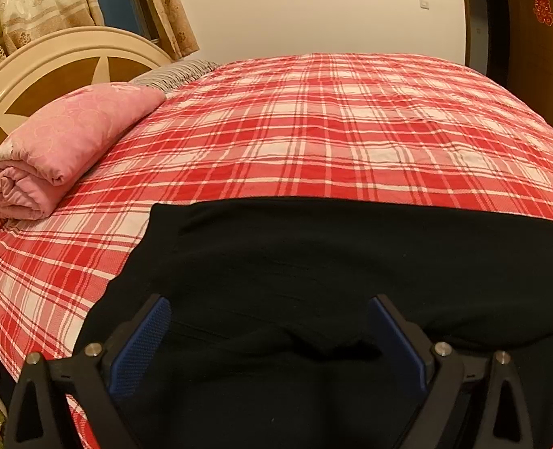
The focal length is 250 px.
Operator: Work out how far the spot at (x=406, y=282) is from the camera's viewpoint.
(A) 189mm
(B) 478mm
(C) 300mm
(D) 759mm
Robot: A
Operator: Tell me the distance from the viewpoint to the spot at (x=457, y=99).
(A) 473mm
(B) 130mm
(C) 248mm
Robot: A
Operator: Of the spot at (x=308, y=262) and the spot at (x=352, y=210), is the latter farther from the camera?
(A) Yes
(B) No
Robot: A
Operator: I'd like to know the distance between the spot at (x=308, y=262) and the spot at (x=289, y=92).
(A) 518mm
(B) 239mm
Robot: A
Operator: What's the range from the camera to the spot at (x=241, y=296)?
(A) 279mm
(B) 193mm
Robot: B
Operator: Which of these is closer to the viewer: the spot at (x=289, y=92) or the spot at (x=362, y=412)?
(A) the spot at (x=362, y=412)
(B) the spot at (x=289, y=92)
Robot: A
